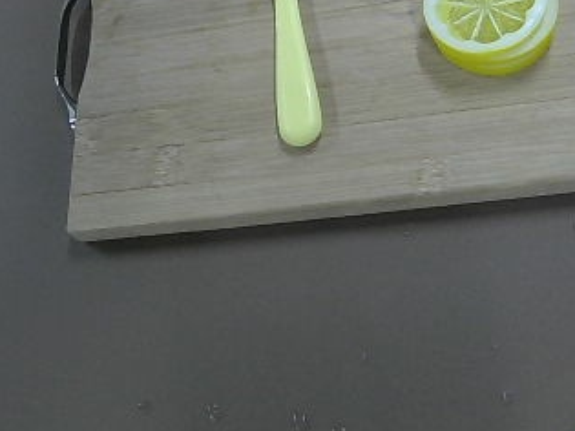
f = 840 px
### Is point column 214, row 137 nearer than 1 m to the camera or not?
Yes

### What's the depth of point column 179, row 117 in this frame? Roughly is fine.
0.44 m

